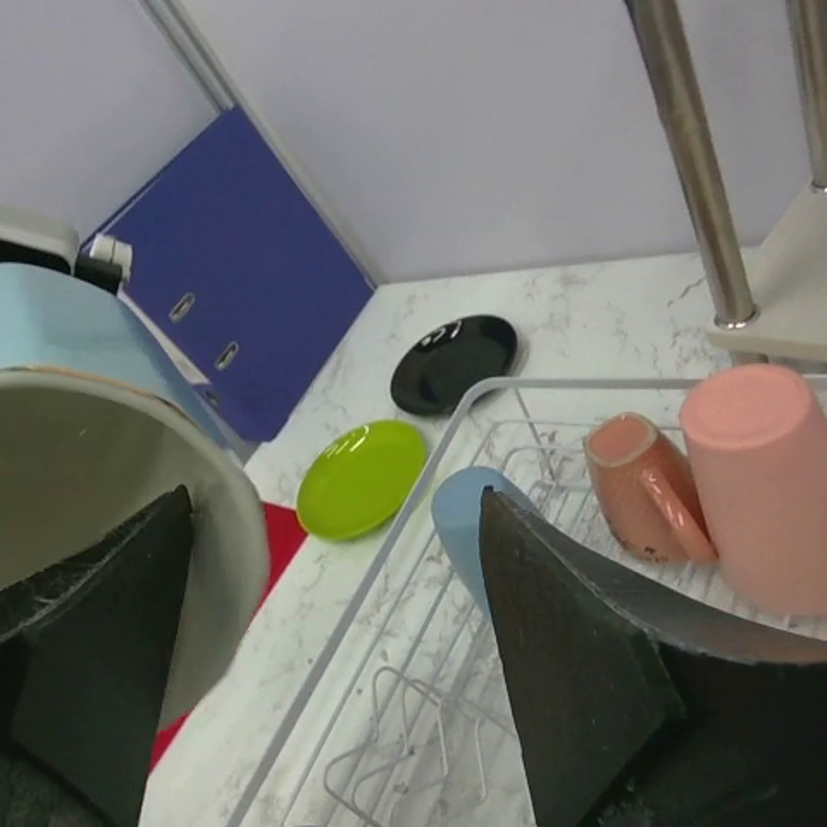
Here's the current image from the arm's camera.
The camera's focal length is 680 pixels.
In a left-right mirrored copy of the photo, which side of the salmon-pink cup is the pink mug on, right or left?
right
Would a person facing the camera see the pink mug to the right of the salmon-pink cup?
yes
